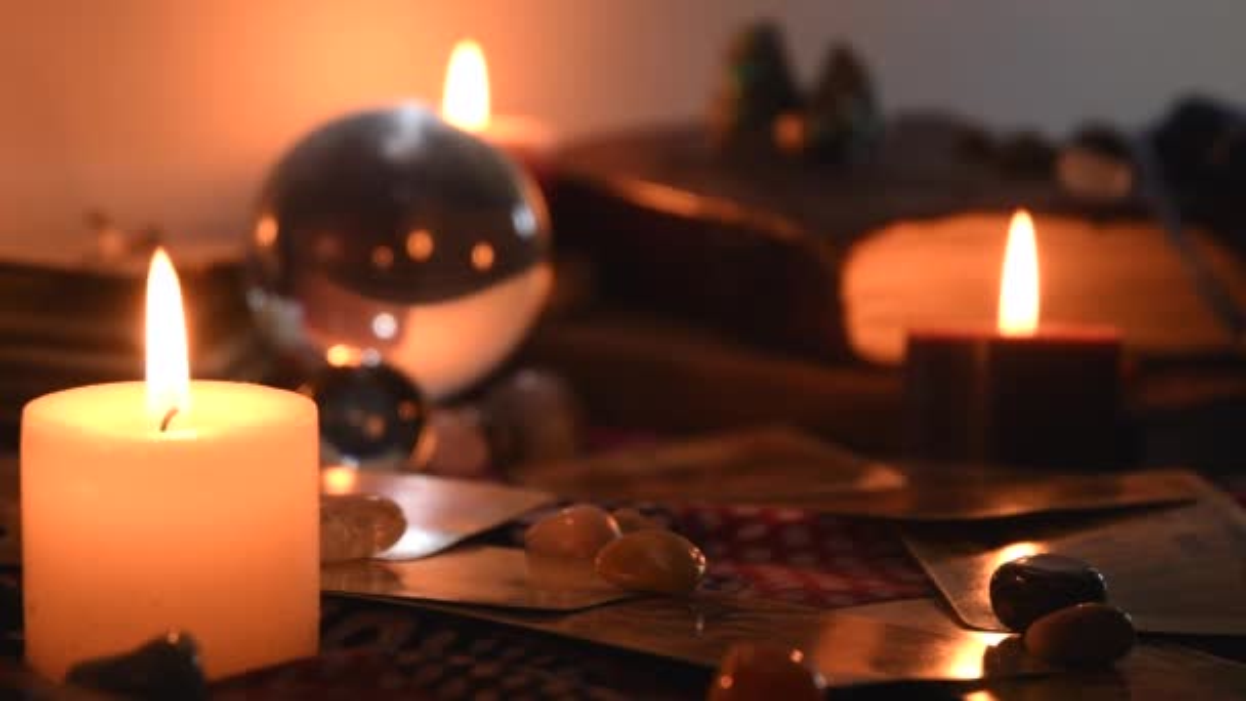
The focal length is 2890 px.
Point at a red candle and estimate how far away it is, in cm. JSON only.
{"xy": [1015, 382], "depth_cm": 83.0}
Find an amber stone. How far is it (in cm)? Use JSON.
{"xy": [1081, 636], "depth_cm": 58.7}
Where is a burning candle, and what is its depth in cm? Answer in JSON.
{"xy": [169, 513], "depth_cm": 57.3}
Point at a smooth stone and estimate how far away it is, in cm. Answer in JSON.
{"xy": [1042, 589], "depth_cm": 60.5}
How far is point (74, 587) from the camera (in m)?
0.576
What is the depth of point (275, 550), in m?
0.586
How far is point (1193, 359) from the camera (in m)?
0.998
